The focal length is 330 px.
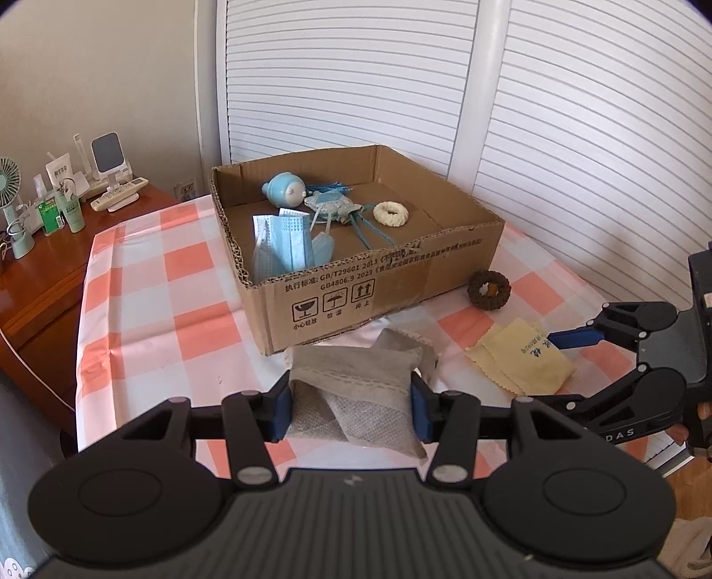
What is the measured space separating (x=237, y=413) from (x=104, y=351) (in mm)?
247

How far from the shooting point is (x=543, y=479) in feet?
0.172

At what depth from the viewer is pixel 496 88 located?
1.345 feet

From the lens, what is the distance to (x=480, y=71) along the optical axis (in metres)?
0.404

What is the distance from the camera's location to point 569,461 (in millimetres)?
56

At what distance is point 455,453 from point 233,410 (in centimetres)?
6.1

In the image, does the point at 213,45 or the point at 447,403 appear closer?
the point at 447,403

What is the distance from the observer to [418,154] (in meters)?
0.603

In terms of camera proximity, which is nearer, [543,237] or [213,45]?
[543,237]

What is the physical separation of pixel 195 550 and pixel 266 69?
35.96 inches

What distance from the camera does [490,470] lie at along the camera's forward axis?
0.198 meters

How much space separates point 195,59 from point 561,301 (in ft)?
3.445

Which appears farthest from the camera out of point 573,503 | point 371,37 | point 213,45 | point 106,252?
point 213,45

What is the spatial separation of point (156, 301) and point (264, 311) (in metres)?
0.154

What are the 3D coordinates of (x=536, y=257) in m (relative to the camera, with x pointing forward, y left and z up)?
(0.393, -0.248, 0.057)

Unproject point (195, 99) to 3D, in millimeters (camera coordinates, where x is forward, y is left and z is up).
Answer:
(781, 466, 598)

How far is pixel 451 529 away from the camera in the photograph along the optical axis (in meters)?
0.044

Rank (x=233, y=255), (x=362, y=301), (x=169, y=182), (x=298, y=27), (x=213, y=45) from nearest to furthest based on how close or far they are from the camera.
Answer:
(x=233, y=255) < (x=362, y=301) < (x=298, y=27) < (x=213, y=45) < (x=169, y=182)

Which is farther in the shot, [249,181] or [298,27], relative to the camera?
[298,27]

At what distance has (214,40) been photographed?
2.248ft

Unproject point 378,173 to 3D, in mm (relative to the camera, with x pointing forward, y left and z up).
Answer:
(483, -42, 194)

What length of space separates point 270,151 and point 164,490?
0.919m

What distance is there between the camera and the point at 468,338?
294 mm
